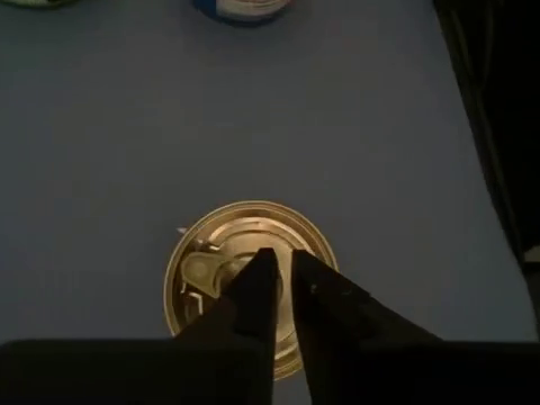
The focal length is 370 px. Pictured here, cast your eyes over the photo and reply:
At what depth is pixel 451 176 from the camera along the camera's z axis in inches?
10.50

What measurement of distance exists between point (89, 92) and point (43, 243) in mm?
88

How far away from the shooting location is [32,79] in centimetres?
19.6

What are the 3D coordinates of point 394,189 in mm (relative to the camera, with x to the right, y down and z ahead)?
(85, -9, 253)

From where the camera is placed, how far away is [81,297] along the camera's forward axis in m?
0.19

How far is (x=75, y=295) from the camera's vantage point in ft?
0.63

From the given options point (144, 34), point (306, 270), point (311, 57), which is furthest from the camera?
point (311, 57)

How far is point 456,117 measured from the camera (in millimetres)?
273

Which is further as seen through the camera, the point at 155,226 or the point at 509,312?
the point at 509,312

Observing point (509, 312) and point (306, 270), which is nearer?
point (306, 270)

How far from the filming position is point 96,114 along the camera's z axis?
204 millimetres

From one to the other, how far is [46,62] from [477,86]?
0.29 metres

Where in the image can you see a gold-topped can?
(254,233)

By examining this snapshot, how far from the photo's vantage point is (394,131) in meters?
0.26

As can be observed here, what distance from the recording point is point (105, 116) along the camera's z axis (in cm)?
20.5

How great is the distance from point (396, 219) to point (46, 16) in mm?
249

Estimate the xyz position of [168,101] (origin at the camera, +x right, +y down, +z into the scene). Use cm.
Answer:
(-6.1, -6.0, 21.6)

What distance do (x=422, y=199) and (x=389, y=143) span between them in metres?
0.04
